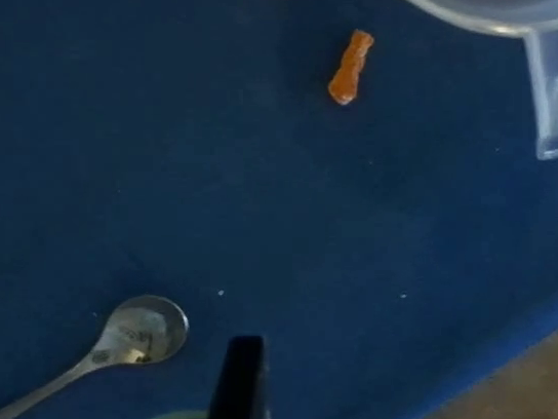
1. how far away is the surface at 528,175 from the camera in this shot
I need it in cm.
Roughly 33.6 centimeters.
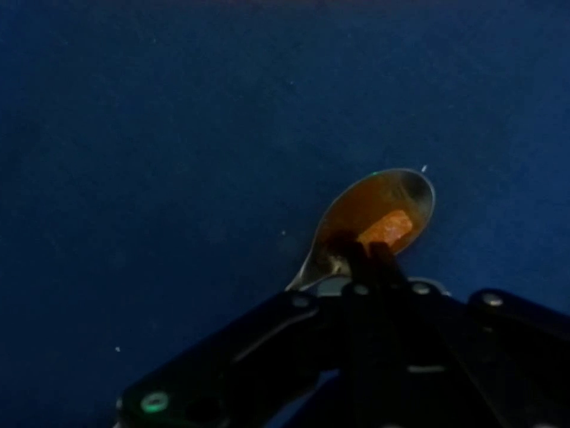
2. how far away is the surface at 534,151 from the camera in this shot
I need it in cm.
Roughly 18.0 centimeters.
